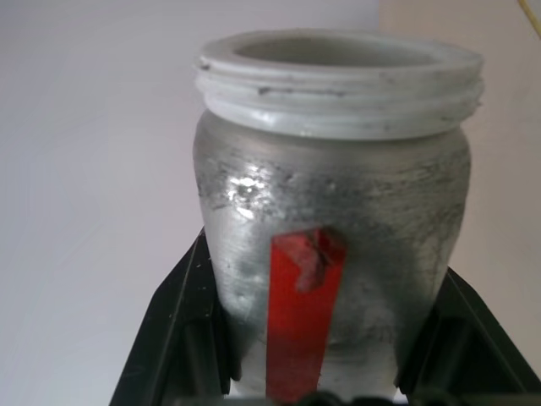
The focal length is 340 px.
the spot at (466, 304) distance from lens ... 0.064 meters
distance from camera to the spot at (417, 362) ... 0.067 meters
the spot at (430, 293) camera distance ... 0.060 meters
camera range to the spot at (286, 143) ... 0.052 meters
